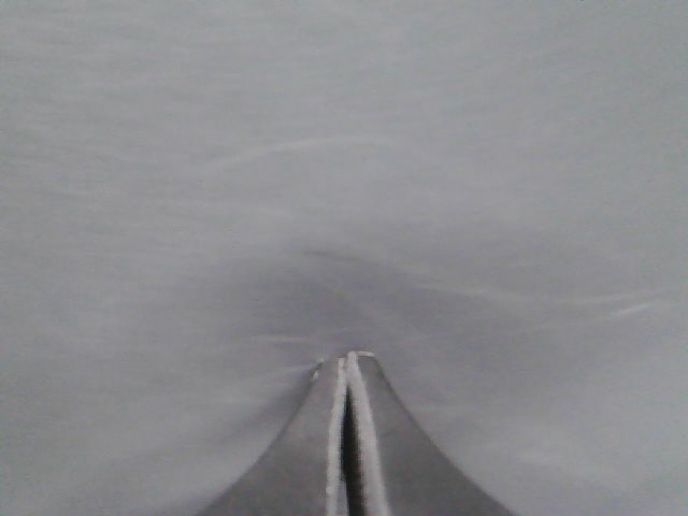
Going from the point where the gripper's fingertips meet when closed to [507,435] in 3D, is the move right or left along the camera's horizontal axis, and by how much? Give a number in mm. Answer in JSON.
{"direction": "right", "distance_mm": 37}

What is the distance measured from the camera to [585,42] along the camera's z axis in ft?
0.39

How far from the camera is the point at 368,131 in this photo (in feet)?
0.37

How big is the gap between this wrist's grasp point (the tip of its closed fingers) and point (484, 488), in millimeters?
41

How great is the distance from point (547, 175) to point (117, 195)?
3.61 inches

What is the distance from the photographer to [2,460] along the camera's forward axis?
0.10 meters

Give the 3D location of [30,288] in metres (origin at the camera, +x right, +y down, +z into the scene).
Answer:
(-0.062, 0.008, 0.103)

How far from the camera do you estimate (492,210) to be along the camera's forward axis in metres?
0.12

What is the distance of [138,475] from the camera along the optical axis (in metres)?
0.11

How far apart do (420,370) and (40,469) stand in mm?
80

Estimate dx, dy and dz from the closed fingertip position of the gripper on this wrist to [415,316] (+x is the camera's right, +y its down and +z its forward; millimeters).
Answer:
(14, -16, 1)

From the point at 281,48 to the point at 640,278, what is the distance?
0.10 metres

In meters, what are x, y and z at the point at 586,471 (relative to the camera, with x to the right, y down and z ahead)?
(0.056, 0.053, 0.125)

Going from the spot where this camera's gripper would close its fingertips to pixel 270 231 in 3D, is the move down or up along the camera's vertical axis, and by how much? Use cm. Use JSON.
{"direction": "up", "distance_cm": 3.5}

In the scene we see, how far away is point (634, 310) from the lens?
122 mm

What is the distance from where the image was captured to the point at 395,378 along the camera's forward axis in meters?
0.12

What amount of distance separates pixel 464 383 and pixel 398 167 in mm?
52

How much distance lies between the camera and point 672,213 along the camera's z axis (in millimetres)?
123

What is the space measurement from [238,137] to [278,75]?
15 mm

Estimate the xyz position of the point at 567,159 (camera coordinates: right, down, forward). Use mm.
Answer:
(49, -20, 119)

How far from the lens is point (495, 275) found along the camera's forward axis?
0.12m

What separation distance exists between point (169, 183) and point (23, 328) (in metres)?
0.04
